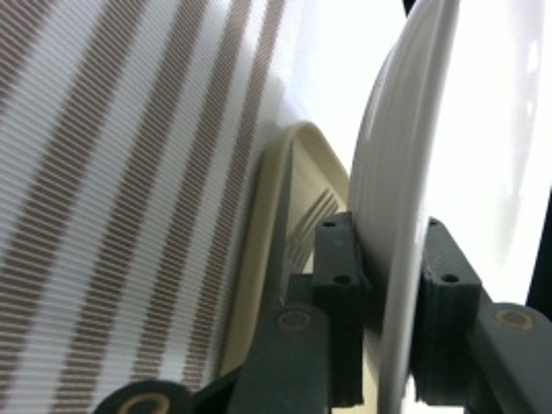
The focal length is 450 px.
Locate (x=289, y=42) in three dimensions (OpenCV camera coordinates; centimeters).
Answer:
(0.7, -8.4, 23.1)

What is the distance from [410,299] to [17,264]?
8.5cm

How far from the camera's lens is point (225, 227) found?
0.18 metres

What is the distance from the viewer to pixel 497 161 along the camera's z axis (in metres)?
0.19

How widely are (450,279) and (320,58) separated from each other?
8.71 inches

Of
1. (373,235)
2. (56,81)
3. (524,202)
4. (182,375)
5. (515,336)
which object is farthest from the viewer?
(524,202)

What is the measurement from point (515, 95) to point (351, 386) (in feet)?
0.54

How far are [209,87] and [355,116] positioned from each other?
0.18m

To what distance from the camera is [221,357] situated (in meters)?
0.17

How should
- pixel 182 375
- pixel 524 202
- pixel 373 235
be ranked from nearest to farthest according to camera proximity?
pixel 373 235 < pixel 182 375 < pixel 524 202

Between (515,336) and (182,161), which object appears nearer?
(515,336)

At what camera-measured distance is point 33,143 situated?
0.353ft

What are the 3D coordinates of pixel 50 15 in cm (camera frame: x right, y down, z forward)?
(-5.0, -4.3, 11.0)

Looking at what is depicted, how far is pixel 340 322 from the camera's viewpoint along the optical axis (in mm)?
79

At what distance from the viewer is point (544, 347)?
60mm

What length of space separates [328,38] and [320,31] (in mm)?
14

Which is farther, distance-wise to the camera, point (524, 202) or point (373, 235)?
point (524, 202)

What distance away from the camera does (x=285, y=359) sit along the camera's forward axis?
6.3cm

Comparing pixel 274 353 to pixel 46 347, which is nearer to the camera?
pixel 274 353

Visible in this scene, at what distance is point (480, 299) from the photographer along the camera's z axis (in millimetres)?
72

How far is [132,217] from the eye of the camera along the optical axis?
5.32 inches

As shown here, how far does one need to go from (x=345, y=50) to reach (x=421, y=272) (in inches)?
10.49

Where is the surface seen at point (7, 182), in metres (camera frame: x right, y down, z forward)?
(-0.056, -0.005, 0.103)
